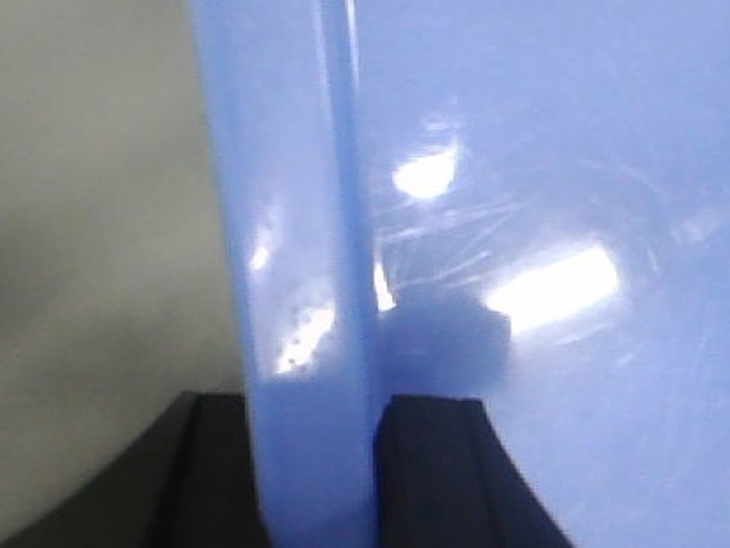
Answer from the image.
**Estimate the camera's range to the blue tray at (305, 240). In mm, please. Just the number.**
90

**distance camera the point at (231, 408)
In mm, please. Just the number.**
108

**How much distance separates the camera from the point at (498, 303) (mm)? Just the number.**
130

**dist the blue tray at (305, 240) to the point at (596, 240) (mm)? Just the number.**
55

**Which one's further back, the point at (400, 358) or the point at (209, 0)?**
point at (400, 358)

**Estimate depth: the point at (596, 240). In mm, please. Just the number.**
128

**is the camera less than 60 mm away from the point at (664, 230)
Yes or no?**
No.

